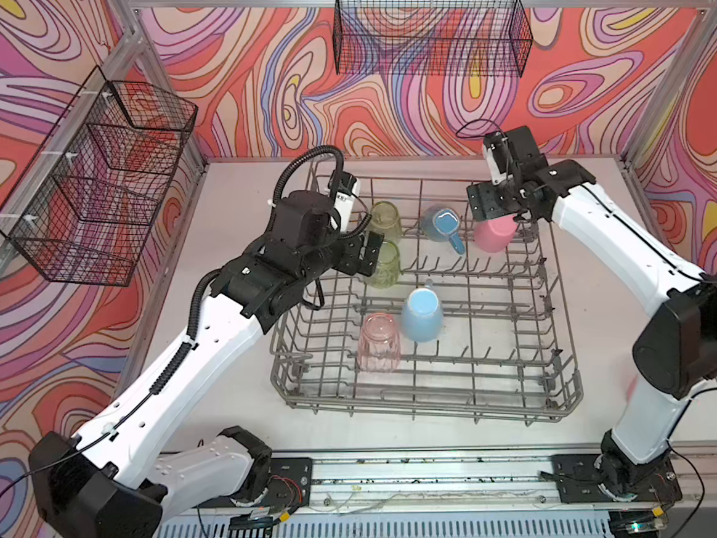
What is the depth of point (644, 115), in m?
1.20
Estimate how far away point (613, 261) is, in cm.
54.5
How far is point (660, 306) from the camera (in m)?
0.47
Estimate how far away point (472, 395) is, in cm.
81.6
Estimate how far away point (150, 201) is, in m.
0.73
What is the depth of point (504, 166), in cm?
69.4
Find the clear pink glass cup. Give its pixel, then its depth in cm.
(379, 339), 78.4 cm
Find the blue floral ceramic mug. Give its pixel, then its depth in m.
(438, 224), 0.898 m
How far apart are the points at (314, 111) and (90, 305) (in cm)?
64.9
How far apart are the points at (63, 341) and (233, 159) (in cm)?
62.8
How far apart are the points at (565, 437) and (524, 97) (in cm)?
77.5
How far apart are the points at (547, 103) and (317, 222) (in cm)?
82.6
